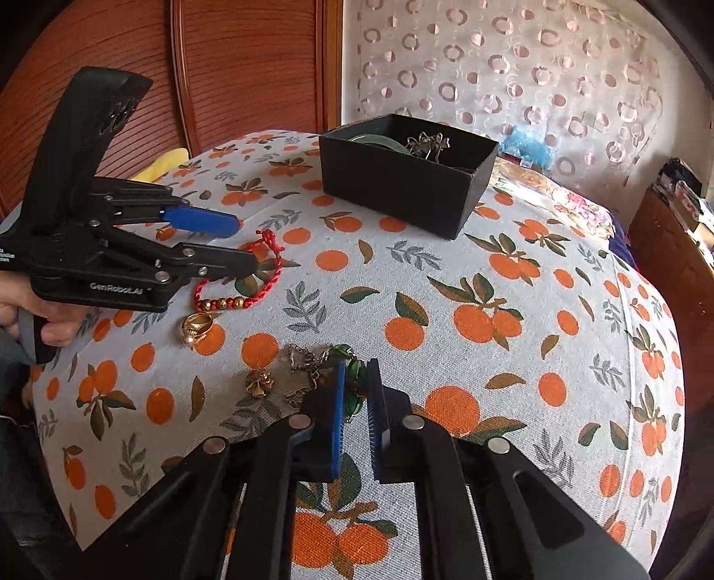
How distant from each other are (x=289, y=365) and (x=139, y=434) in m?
0.097

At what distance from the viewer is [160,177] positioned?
314mm

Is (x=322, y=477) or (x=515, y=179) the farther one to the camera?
(x=515, y=179)

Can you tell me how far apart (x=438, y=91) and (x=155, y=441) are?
2.215m

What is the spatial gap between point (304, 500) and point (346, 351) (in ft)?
0.245

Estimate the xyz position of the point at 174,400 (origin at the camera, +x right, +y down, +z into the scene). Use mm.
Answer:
(-97, 57, 113)

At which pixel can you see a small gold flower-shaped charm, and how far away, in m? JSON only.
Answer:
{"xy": [258, 383], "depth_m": 0.122}

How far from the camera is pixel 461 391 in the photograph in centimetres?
12.2

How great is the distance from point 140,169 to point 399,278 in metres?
0.929

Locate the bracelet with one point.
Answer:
(250, 277)

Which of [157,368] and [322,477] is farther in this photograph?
[157,368]

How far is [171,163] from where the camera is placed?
51.0 cm

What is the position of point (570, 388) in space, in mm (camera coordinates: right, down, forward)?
(126, 56, 117)

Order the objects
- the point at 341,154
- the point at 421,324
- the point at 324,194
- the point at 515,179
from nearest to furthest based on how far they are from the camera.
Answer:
the point at 421,324 → the point at 341,154 → the point at 324,194 → the point at 515,179

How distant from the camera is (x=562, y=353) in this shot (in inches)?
5.23

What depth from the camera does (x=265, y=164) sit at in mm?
300

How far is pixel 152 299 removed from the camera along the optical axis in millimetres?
99

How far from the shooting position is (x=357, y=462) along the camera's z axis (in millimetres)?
100

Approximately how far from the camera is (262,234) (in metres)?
0.184

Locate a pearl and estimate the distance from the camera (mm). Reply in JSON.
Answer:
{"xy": [196, 326], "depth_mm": 144}
